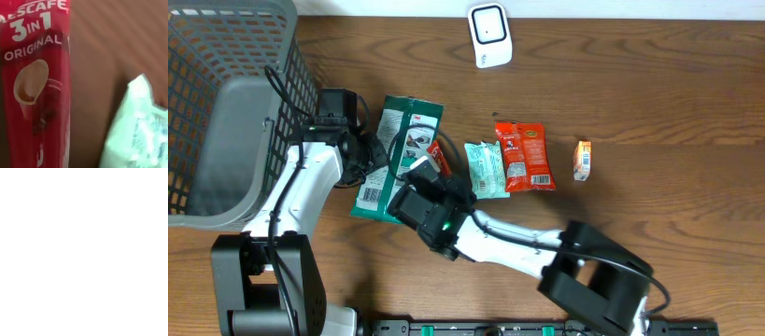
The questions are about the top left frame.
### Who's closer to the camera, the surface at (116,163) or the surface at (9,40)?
surface at (9,40)

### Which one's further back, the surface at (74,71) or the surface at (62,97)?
surface at (74,71)

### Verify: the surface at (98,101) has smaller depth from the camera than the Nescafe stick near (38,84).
No.

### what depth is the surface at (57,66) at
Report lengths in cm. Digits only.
10.5

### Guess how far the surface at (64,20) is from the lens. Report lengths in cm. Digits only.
11.5

